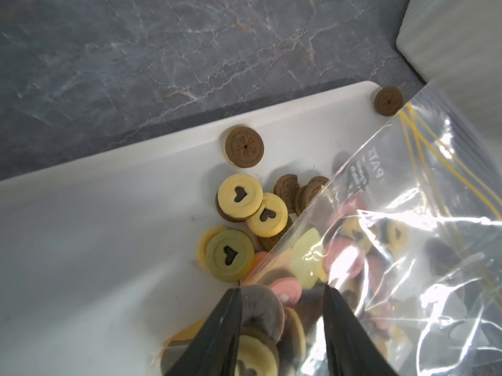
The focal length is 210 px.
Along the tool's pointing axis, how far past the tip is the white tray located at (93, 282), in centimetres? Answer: 2.0 centimetres
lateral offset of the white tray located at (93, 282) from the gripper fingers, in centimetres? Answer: 10.6 centimetres to the left
